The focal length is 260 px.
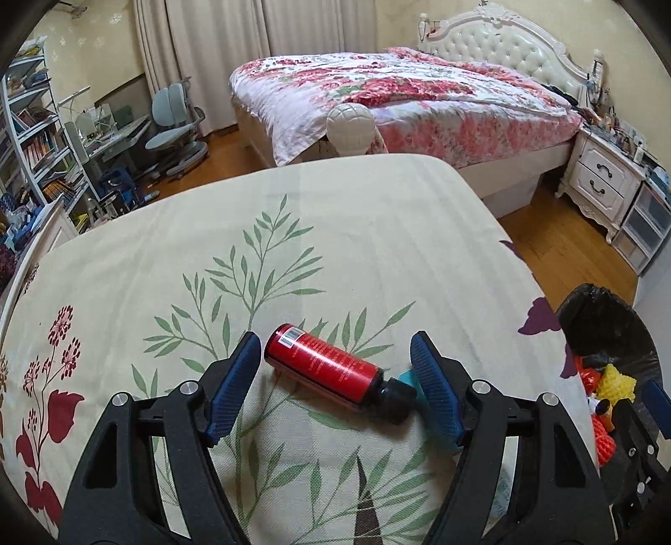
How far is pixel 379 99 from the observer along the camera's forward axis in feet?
1.527

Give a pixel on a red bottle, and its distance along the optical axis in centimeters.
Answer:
(325,365), 10.1 centimeters

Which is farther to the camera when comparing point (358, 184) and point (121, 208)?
point (121, 208)

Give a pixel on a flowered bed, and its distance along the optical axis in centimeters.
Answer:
(398, 96), 47.4 centimeters

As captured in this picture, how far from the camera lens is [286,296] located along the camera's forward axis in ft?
0.504

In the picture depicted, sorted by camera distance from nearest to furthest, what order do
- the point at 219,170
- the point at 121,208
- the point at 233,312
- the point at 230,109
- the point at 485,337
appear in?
the point at 485,337
the point at 233,312
the point at 121,208
the point at 219,170
the point at 230,109

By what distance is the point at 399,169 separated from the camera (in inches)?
9.58

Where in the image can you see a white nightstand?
(599, 184)

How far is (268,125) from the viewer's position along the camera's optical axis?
55.1cm

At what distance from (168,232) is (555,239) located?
60.20 inches

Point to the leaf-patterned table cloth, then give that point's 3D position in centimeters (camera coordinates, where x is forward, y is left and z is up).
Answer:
(335, 234), at (18.5, 0.1, 2.6)

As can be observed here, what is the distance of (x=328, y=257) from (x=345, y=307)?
0.133 feet

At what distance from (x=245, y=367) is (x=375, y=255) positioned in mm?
111

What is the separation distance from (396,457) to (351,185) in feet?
0.691

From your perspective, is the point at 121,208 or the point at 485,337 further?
the point at 121,208

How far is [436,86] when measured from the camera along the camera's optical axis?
1.801ft

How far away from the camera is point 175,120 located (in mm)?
1646

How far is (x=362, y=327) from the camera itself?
13.7 cm

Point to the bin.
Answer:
(595, 318)

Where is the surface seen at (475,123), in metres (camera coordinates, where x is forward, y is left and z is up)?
(0.554, -0.384, 0.405)

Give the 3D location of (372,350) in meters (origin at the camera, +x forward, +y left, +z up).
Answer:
(0.128, -0.018, -0.041)

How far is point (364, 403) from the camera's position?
0.095m
